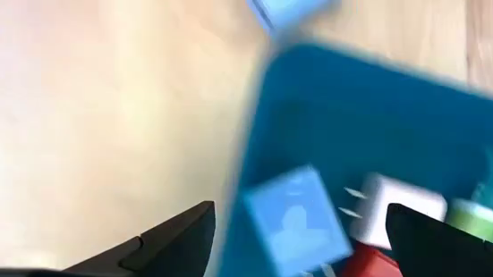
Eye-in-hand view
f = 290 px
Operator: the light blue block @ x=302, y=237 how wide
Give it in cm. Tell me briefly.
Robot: About 4.5 centimetres, judging by the image.
